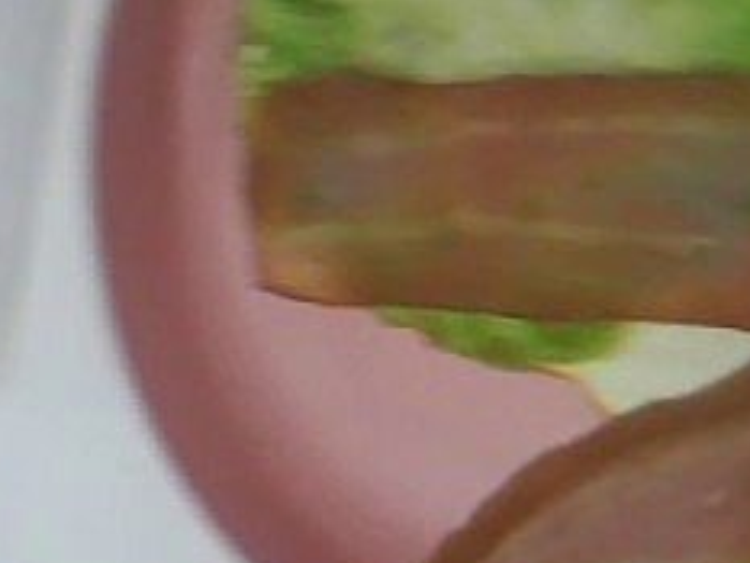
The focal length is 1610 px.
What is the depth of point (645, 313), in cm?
28.4
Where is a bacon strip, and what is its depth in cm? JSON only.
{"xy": [667, 197], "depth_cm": 27.8}
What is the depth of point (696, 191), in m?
0.275
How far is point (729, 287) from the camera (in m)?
0.274
